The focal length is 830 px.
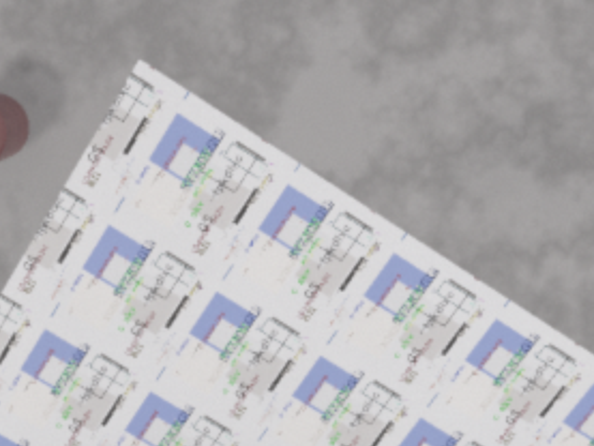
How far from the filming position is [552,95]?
0.36m

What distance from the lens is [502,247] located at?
368 mm

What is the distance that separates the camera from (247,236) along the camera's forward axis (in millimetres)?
353

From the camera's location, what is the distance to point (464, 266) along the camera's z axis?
0.37 metres

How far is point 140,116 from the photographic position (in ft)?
1.11

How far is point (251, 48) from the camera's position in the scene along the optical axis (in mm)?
341

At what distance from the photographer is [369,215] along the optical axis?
358 mm

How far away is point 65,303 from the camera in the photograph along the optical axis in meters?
0.35

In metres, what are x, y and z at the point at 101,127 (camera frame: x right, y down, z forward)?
(-0.080, -0.039, 0.337)

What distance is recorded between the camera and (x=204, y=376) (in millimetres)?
360
